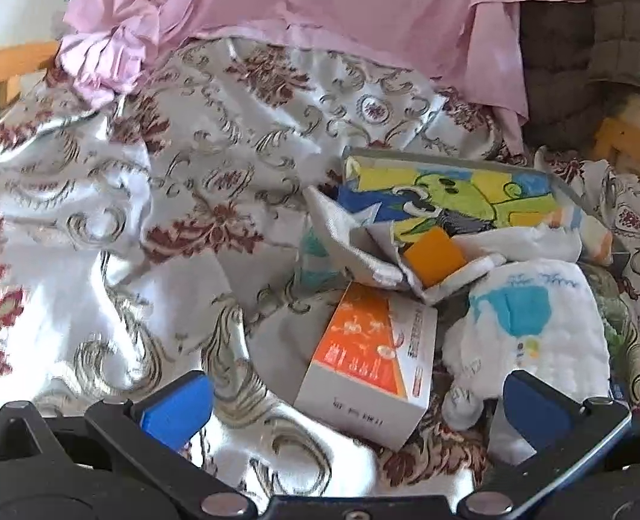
Can you estimate how far the bed at [52, 237] is from pixel [80, 128] in m? Round it.
I'd say 0.24 meters.
What's the range from the camera to the bed at [52, 237] in m? Round it.
Roughly 0.32 meters from the viewpoint.
Depth estimate for pixel [80, 128], please. Report lengths in m. Round it.
Around 0.49 meters.
